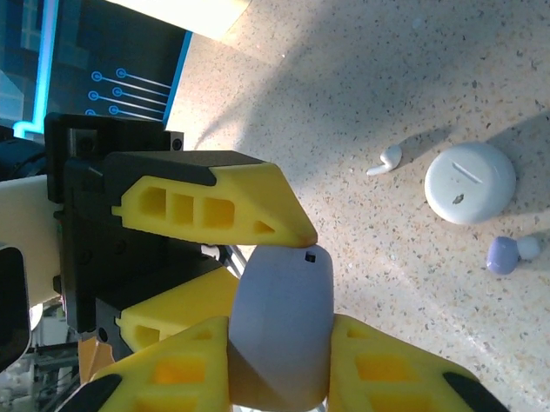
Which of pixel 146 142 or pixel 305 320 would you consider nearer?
pixel 305 320

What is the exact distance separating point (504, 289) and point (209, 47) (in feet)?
1.698

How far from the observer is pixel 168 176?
0.353 ft

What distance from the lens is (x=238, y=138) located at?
44.6 centimetres

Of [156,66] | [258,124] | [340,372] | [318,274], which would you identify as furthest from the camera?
[156,66]

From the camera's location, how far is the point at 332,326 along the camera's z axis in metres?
0.083

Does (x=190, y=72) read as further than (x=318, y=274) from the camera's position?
Yes

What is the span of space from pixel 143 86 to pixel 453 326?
26.60 inches

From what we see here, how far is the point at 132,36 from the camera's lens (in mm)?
624

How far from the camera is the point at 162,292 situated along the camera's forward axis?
0.464 ft

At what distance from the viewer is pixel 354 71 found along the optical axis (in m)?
0.297

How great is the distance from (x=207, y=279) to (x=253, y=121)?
11.70 inches

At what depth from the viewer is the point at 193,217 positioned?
0.111m

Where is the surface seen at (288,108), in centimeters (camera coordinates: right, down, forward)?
(1.4, -10.5, 36.8)

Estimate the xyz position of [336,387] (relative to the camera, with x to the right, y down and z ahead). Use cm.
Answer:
(1.2, 3.5, 6.5)

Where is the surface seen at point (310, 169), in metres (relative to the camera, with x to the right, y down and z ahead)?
(0.034, -0.035, 0.331)

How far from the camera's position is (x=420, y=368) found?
0.065m

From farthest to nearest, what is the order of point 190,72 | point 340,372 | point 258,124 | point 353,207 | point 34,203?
point 190,72, point 258,124, point 353,207, point 34,203, point 340,372

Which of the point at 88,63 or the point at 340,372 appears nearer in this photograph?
the point at 340,372

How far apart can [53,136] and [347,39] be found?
0.868ft

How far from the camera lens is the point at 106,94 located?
2.136ft

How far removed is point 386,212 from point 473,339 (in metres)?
0.101

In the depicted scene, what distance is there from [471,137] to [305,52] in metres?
0.201
